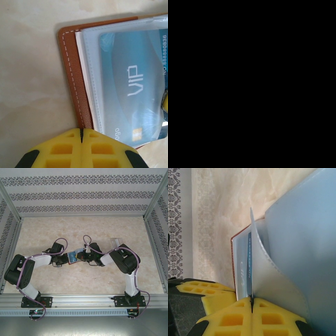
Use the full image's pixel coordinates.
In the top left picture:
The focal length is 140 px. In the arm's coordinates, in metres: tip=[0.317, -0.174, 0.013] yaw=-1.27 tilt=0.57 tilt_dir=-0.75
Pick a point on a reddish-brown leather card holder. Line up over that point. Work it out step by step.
Reddish-brown leather card holder: at (71, 70)
Where the gripper would land: (80, 134)
Gap right in the picture ≈ -0.008 m
Gap up in the picture ≈ 0.044 m
Picture right, in the arm's axes = (cos(yaw), sin(yaw)) = (cos(-1.27), sin(-1.27)) = (0.296, -0.955)
Picture up, in the arm's axes = (-sin(yaw), cos(yaw)) = (0.955, 0.296)
Move = gap right · picture right + gap up · picture up = -0.008 · (0.296, -0.955) + 0.044 · (0.955, 0.296) = (0.040, 0.021) m
Goal = tip + move = (0.317, -0.174) + (0.040, 0.021) = (0.357, -0.153) m
Length of the move = √(0.040² + 0.021²) = 0.045 m
Lined up before the move (within 0.02 m)? 0.045 ≥ 0.02, so no
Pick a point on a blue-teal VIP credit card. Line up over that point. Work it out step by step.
Blue-teal VIP credit card: at (136, 77)
Where the gripper would land: (80, 134)
Gap right in the picture ≈ 0.033 m
Gap up in the picture ≈ 0.040 m
Picture right, in the arm's axes = (cos(yaw), sin(yaw)) = (cos(-1.27), sin(-1.27)) = (0.296, -0.955)
Picture up, in the arm's axes = (-sin(yaw), cos(yaw)) = (0.955, 0.296)
Move = gap right · picture right + gap up · picture up = 0.033 · (0.296, -0.955) + 0.040 · (0.955, 0.296) = (0.048, -0.020) m
Goal = tip + move = (0.317, -0.174) + (0.048, -0.020) = (0.365, -0.194) m
Length of the move = √(0.048² + (-0.020)²) = 0.052 m
Lined up before the move (within 0.02 m)? 0.052 ≥ 0.02, so no
